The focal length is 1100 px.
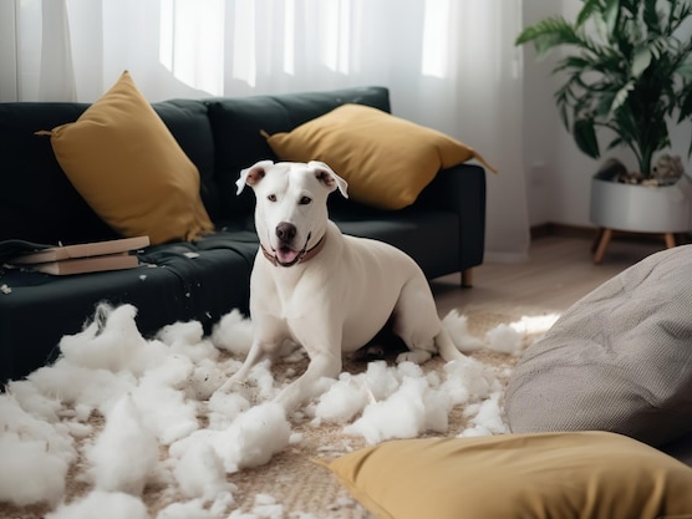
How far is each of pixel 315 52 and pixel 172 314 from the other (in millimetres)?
1941

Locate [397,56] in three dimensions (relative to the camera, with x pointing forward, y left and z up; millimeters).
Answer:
(5209, -245, 963)

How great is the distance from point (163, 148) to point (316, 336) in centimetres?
96

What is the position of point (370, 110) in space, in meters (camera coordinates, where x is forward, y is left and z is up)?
(4.45, -0.10, 0.61)

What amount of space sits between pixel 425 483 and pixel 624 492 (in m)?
0.36

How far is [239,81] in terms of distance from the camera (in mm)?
4485

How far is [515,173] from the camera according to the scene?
5.29 m

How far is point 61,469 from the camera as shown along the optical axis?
2.26 metres

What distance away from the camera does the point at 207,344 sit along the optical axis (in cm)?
320

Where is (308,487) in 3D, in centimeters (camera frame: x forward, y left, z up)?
(236, 8, -49)

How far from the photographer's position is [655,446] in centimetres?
264

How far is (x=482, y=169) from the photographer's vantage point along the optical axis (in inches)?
175

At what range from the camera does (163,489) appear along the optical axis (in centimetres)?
230

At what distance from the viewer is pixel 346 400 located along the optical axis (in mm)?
2785

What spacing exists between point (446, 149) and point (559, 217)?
1.87 metres

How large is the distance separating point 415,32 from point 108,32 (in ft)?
5.56

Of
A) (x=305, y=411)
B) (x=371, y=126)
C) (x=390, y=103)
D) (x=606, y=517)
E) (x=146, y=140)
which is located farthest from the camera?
(x=390, y=103)

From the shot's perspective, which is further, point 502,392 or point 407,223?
point 407,223

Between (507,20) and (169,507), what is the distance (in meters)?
3.68

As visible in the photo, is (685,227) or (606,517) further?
(685,227)

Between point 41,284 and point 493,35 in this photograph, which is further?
point 493,35

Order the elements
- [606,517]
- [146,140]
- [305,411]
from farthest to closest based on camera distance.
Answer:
[146,140] → [305,411] → [606,517]

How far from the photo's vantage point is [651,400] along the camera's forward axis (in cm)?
255
